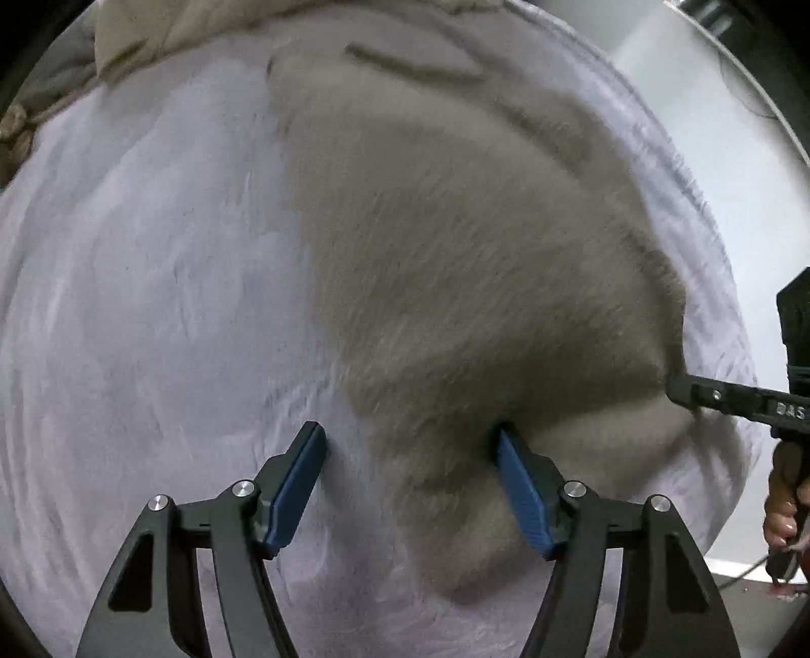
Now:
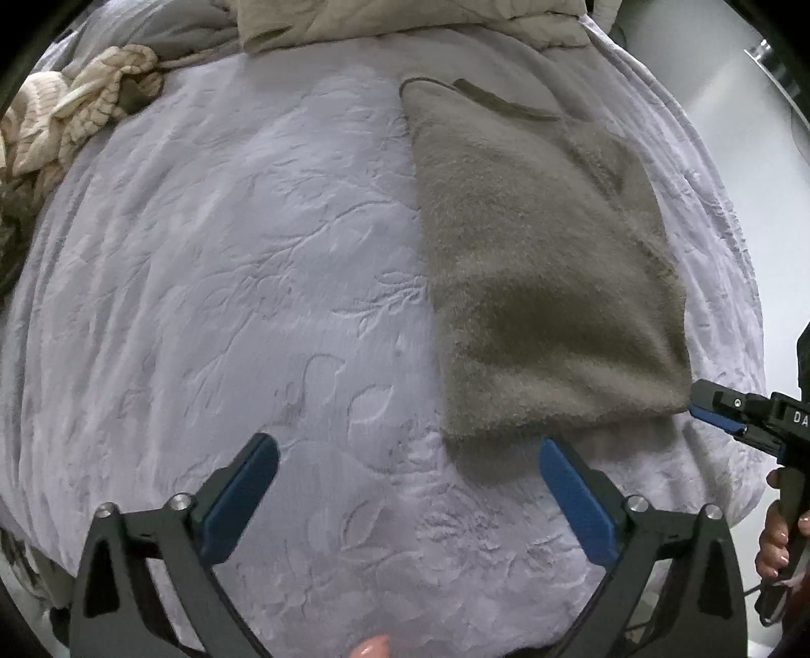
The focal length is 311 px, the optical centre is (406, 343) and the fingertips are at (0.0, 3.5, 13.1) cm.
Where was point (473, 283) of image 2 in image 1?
[413, 379]
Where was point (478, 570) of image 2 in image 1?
out of view
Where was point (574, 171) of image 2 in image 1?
[527, 143]
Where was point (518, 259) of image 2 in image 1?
[484, 315]
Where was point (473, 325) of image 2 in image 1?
[427, 449]
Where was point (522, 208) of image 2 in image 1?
[471, 214]
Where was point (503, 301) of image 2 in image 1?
[468, 399]
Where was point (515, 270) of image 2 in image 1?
[482, 339]
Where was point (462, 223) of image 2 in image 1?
[377, 261]
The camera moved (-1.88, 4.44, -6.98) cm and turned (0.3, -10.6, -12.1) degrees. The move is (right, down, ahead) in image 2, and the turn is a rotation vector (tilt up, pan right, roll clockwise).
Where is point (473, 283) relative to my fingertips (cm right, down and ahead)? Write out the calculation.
Same point in image 1: (413, 379)
Lens distortion: small
Without the rotation = (413, 379) rotated by (-0.3, 10.6, 12.1) degrees = (463, 388)
Parallax in y = 388 - 283 = 105 px
Pixels from centre = 388 - 343 = 45 px
Depth = (focal length · move down - pixels from centre · move ahead) / parallax = (311 · 4.44 - 45 · (-6.98)) / 105 = (1380.84 - (-314.1)) / 105 = 1694.94 / 105 = 16.1 cm
Right of the camera ≈ 3.6 cm
Down from the camera ≈ -3.2 cm
Offset = (right, down, depth) - fingertips = (3.6, -3.2, 16.1) - (0.0, 3.5, 13.1) = (3.6, -6.7, 3.0) cm
If I closed now, would that point be between the fingertips? no
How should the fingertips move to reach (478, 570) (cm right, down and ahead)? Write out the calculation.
Same point in image 1: out of view, so can't triangulate
Depth by eye ≈ 16.3 cm
Right of the camera ≈ 4.8 cm
Down from the camera ≈ 15.1 cm
Offset = (right, down, depth) - fingertips = (4.8, 15.1, 16.3) - (0.0, 3.5, 13.1) = (4.8, 11.6, 3.2) cm
If I closed now, would that point be between the fingertips? no
